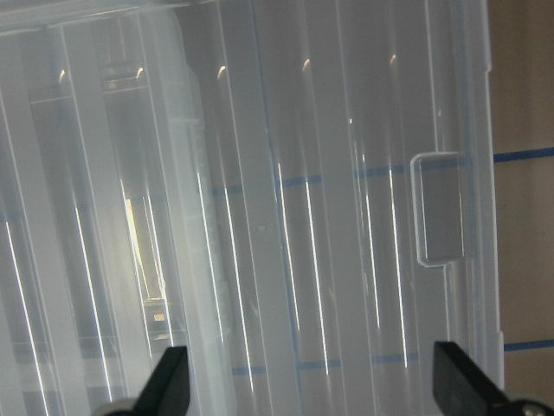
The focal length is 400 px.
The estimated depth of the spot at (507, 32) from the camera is 45.4 centimetres.
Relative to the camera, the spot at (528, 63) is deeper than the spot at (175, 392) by 33.0 centimetres.
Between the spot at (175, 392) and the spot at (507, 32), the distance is 50.8 centimetres.
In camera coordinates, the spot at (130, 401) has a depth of 40.9 centimetres.
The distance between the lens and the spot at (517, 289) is 49.7 centimetres.
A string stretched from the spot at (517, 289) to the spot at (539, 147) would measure 17.3 centimetres.
